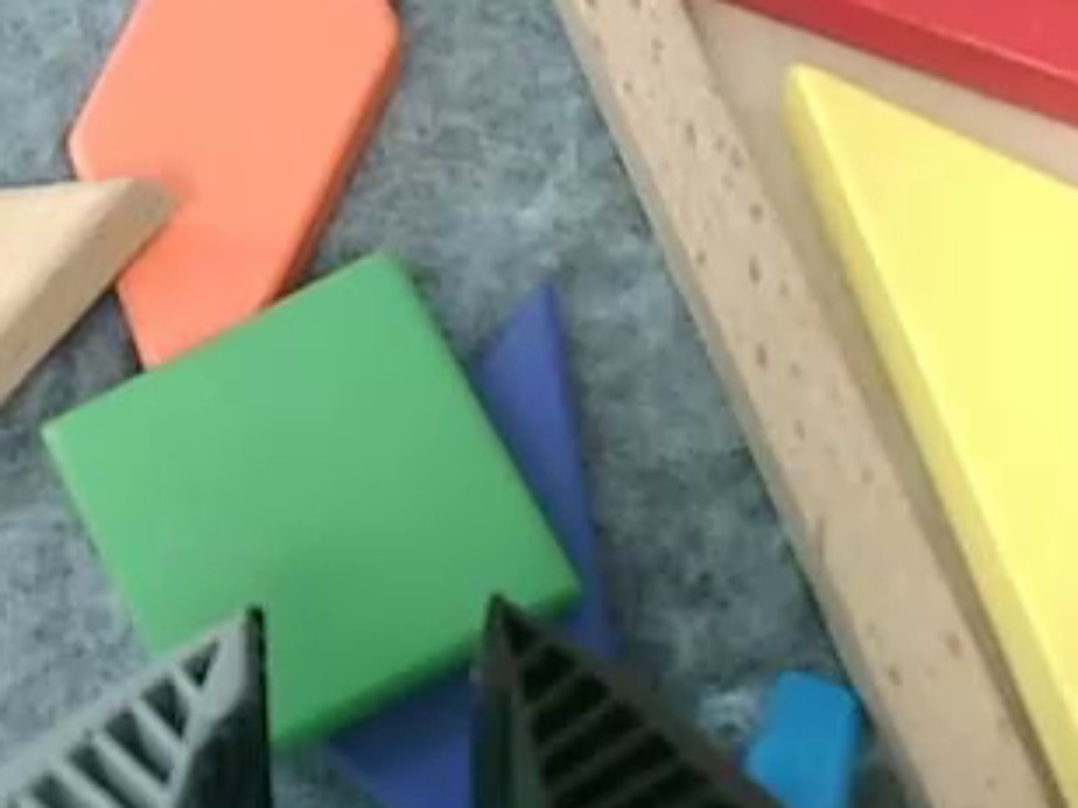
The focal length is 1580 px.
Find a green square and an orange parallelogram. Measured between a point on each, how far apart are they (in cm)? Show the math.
Green square: pixel (316, 484), depth: about 13.6 cm
Orange parallelogram: pixel (250, 57), depth: about 15.6 cm
Offset in the image plane: about 4.3 cm
Depth offset = 15.6 - 13.6 = 2.0 cm
Straight-line distance = sqrt(offset in the image plane^2 + depth offset^2) = sqrt(4.3^2 + 2.0^2) = 4.7 cm
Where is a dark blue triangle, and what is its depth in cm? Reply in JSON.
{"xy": [530, 410], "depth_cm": 14.6}
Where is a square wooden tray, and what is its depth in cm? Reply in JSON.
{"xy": [719, 257], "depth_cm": 14.9}
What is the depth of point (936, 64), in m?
0.156
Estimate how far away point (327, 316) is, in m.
0.139
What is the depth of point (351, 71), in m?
0.155
